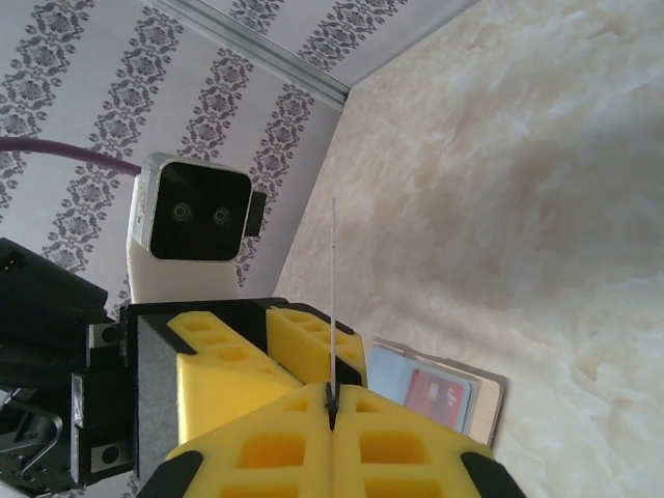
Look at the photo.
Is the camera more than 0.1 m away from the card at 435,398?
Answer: yes
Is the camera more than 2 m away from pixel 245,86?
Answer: no
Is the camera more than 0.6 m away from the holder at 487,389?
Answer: no
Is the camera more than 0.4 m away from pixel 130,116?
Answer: yes
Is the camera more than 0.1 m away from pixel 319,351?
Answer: yes
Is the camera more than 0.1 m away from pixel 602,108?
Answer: yes
